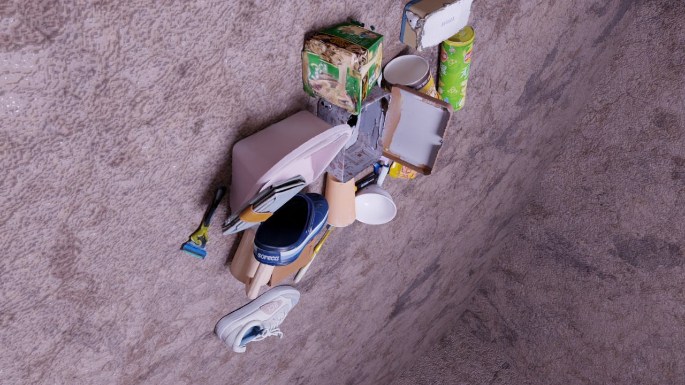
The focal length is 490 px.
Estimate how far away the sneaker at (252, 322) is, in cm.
116.1
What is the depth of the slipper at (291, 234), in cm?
91.9
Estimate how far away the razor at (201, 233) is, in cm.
85.5
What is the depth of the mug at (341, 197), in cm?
110.0
